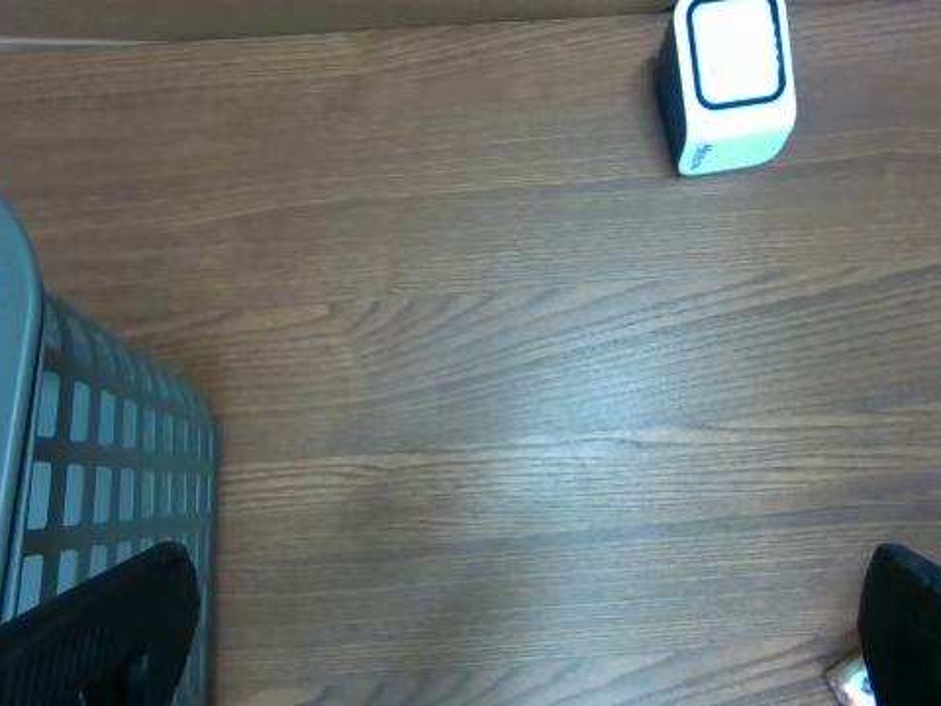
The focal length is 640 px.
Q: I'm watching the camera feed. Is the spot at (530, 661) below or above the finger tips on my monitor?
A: below
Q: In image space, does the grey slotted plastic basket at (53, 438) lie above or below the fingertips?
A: above
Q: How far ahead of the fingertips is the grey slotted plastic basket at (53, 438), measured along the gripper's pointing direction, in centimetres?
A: 14.6 cm
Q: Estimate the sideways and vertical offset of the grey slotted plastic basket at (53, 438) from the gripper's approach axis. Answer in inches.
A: 7.5 in to the left and 2.9 in down
